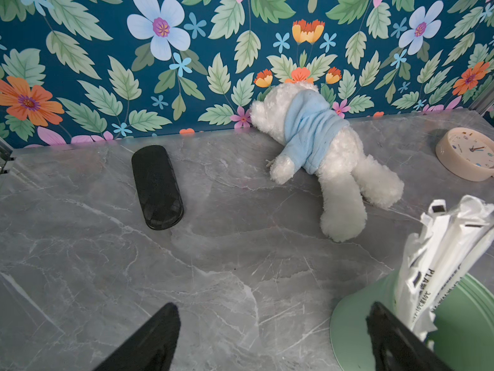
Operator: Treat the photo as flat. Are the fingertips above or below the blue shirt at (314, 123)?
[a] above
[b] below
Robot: b
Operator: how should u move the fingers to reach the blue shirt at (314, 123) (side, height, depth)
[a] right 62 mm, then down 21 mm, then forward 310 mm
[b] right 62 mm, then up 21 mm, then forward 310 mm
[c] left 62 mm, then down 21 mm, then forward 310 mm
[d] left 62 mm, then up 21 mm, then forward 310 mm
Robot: b
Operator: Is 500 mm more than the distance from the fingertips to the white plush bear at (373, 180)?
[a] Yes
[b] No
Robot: a
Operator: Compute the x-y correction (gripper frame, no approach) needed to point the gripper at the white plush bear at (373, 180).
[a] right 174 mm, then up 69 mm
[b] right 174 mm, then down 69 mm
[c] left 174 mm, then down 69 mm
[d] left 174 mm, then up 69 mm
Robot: b
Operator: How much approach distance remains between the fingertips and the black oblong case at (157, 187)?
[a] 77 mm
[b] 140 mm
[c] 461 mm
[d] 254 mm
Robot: d
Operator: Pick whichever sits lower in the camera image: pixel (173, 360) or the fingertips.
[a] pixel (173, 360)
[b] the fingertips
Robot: a
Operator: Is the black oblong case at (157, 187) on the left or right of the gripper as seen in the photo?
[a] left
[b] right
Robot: a
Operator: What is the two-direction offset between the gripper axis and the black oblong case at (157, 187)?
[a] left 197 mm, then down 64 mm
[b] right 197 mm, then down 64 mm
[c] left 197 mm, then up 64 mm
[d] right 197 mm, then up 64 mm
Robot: a
